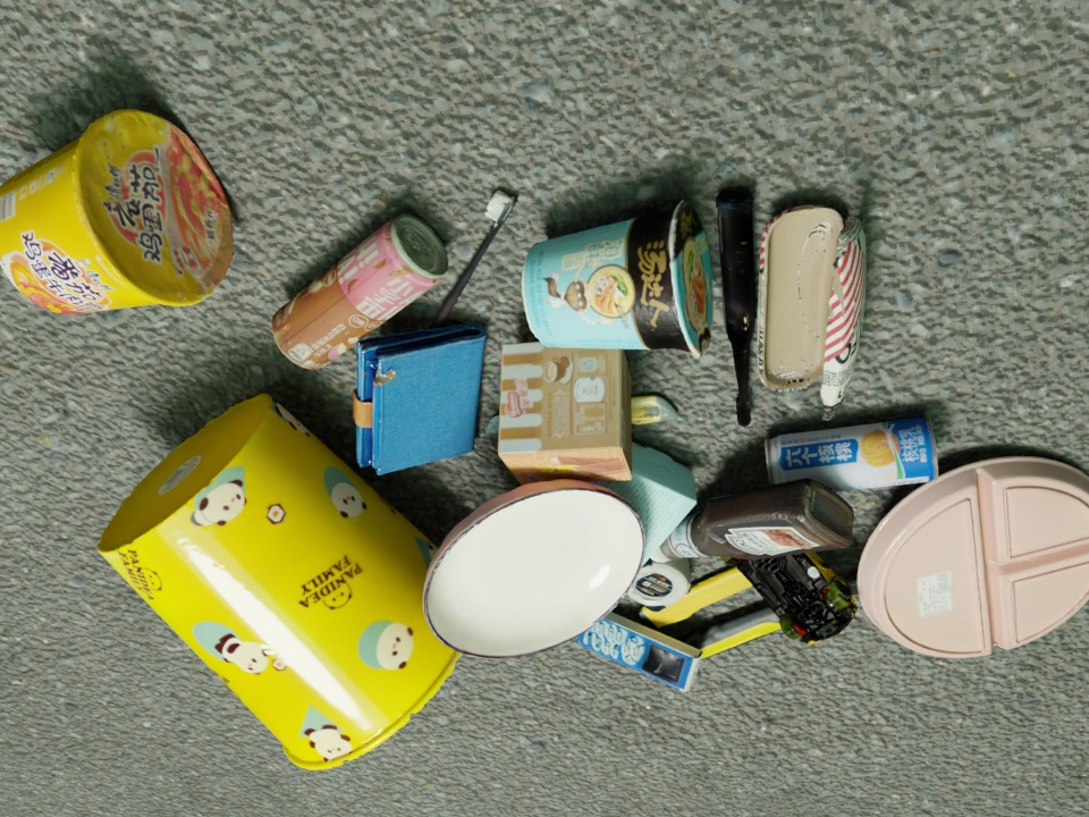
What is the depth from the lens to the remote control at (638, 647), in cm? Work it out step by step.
Edge pixels: (588, 628), (695, 674)
Actual size across the view ≈ 11.6 cm
Apparent size = √((695 - 588)² + (674 - 628)²) = 116 px
Focal length ≈ 1040 px
Depth = focal length · actual size / apparent size = 1040 · 11.6 / 116 = 104.0 cm
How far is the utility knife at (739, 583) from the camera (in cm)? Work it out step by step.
Edge pixels: (640, 614), (820, 558)
Actual size across the view ≈ 18.2 cm
Apparent size = √((820 - 640)² + (614 - 558)²) = 189 px
Depth = focal length · actual size / apparent size = 1040 · 18.2 / 189 = 100.1 cm
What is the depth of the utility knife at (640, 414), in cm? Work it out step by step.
Edge pixels: (485, 432), (674, 406)
Actual size across the view ≈ 16.3 cm
Apparent size = √((674 - 485)² + (432 - 406)²) = 191 px
Depth = focal length · actual size / apparent size = 1040 · 16.3 / 191 = 88.8 cm
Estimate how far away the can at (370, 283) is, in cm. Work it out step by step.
Edge pixels: (279, 350), (436, 233)
Actual size across the view ≈ 15.1 cm
Apparent size = √((436 - 279)² + (350 - 233)²) = 196 px
Depth = focal length · actual size / apparent size = 1040 · 15.1 / 196 = 80.1 cm
